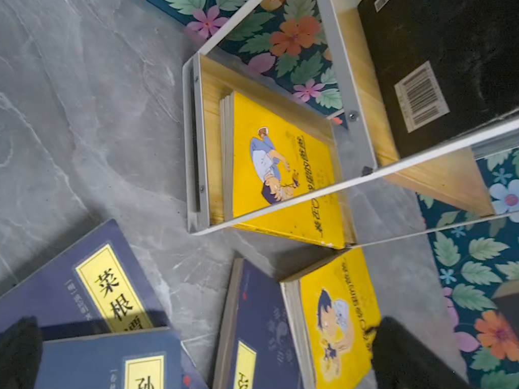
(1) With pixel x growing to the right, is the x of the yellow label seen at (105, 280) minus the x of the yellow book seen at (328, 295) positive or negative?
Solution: negative
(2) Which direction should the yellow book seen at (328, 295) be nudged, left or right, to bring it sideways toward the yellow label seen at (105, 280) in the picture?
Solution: left
